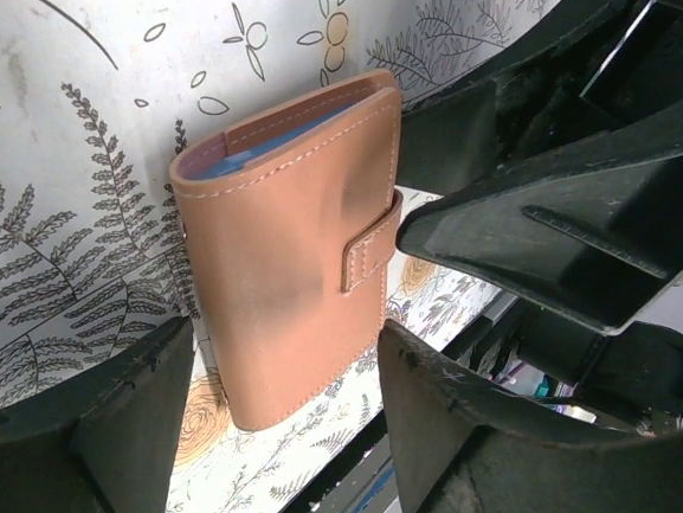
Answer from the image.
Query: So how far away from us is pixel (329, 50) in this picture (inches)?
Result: 5.9 inches
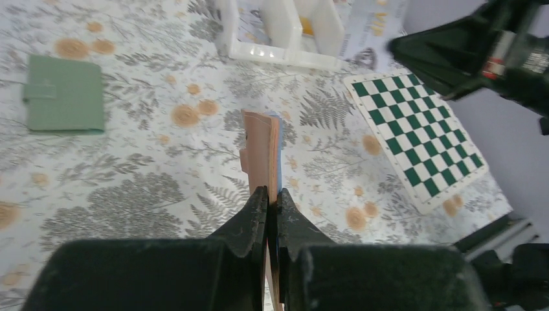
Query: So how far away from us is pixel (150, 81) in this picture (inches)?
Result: 16.7 inches
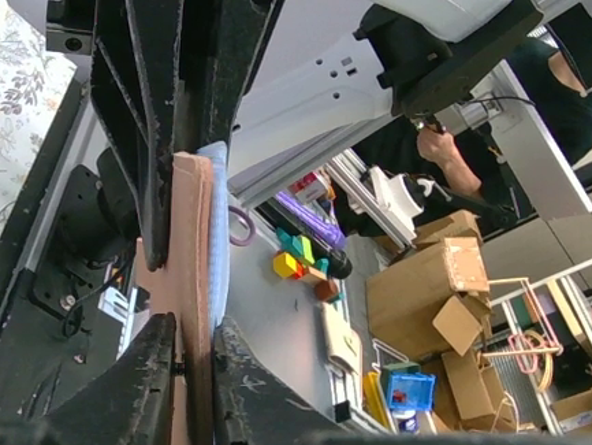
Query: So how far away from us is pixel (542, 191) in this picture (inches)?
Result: 42.1 inches
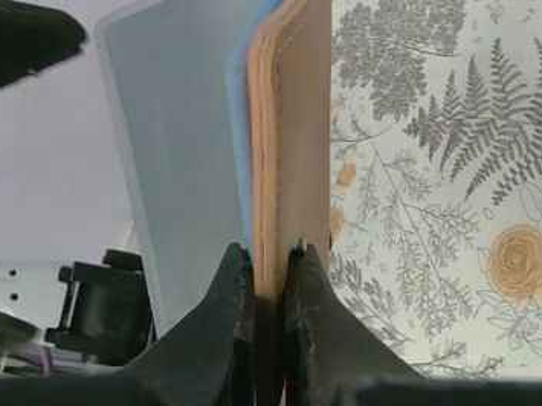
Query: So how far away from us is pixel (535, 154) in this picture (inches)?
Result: 14.1 inches
